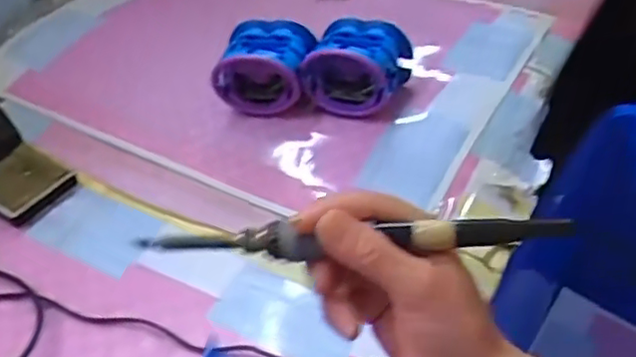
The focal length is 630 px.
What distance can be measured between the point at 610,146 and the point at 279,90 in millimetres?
466

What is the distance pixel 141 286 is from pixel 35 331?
80 millimetres

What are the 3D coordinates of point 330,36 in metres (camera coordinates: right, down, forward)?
(0.012, -0.138, 0.612)

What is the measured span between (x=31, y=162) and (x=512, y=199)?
42.9 centimetres

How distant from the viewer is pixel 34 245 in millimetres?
515

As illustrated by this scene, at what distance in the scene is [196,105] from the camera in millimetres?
638

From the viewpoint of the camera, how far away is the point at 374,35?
0.592 metres

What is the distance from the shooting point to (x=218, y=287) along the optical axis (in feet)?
1.565

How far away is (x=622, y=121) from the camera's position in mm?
802

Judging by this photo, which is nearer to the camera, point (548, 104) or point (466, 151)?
point (466, 151)

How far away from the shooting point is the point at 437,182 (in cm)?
55.3

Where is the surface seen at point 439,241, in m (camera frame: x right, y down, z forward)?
(0.059, 0.031, 0.308)

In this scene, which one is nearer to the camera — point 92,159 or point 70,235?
point 70,235

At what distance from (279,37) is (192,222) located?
0.198 metres

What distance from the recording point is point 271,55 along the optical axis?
0.566m

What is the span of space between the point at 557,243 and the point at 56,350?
654 millimetres

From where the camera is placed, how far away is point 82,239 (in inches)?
20.47

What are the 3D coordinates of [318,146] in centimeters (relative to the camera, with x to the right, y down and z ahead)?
(0.0, -3.0, 58.8)

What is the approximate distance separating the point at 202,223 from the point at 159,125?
0.520ft

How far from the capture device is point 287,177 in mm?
545

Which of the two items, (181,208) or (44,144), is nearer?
(181,208)
